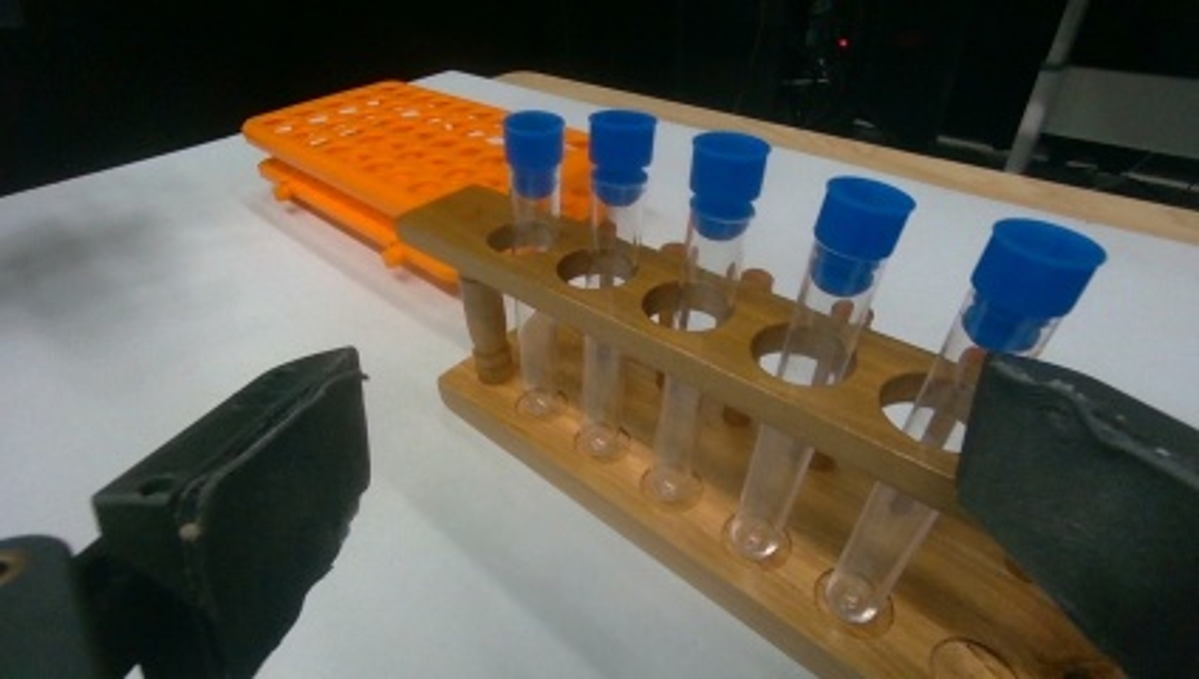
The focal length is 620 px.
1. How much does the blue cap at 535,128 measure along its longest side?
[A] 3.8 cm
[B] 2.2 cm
[B] 2.2 cm
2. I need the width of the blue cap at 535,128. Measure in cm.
1.4 cm.
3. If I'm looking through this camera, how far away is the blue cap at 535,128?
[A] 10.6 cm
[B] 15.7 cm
[B] 15.7 cm
